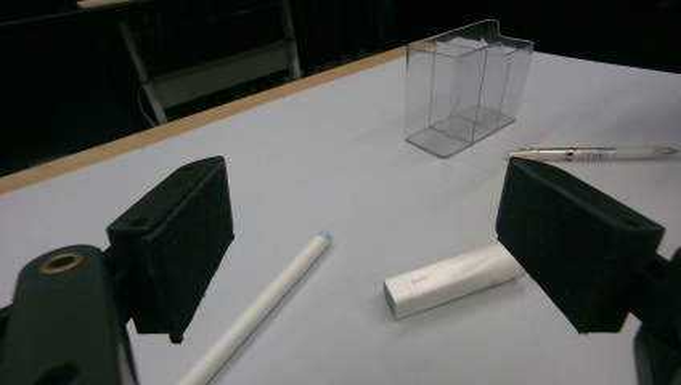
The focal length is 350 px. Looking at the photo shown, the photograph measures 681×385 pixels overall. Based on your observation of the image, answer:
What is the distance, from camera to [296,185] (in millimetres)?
344

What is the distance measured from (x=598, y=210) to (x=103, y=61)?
77.98 inches

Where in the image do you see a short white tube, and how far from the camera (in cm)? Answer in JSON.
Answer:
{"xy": [450, 281], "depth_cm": 21.4}

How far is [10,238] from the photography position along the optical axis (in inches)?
12.47

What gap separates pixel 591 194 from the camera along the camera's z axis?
7.9 centimetres

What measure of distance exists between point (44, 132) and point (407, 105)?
1976 mm

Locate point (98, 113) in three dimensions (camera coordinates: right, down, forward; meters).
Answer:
(-1.180, -0.389, 1.688)

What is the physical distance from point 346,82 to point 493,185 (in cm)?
32.5

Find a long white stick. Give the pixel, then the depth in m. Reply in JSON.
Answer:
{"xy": [260, 310], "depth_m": 0.223}

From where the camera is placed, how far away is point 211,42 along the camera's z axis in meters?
1.97

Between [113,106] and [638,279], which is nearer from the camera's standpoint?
[638,279]

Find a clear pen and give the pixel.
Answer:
[588, 153]

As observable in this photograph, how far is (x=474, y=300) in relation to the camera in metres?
0.22

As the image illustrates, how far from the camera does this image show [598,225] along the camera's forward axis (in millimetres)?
72

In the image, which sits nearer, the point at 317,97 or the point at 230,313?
the point at 230,313

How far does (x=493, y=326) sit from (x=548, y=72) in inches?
17.82

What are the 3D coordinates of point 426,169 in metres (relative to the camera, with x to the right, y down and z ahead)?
(0.085, -0.023, 0.345)

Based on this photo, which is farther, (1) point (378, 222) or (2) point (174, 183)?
(1) point (378, 222)

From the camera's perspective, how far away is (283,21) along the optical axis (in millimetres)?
1879

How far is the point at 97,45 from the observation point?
1.54 m
